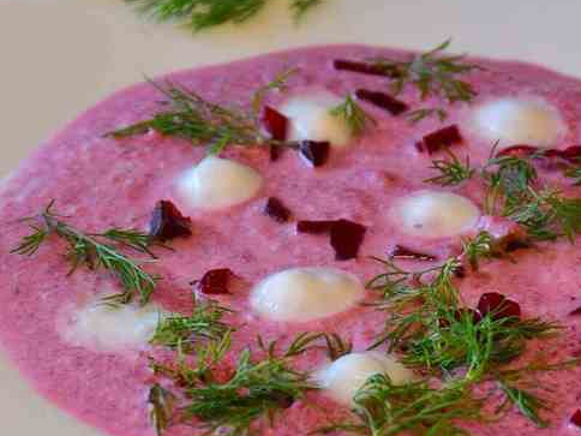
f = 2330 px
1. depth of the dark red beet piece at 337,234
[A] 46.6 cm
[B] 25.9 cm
A
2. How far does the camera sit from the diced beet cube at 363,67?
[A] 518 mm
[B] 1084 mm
A
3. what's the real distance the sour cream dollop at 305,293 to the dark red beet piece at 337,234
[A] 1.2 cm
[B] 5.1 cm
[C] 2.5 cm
C
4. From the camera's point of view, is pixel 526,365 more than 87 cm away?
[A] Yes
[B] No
B
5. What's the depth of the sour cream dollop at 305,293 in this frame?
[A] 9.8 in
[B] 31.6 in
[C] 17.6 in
C
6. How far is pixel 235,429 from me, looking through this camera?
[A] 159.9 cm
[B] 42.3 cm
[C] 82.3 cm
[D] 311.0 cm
B
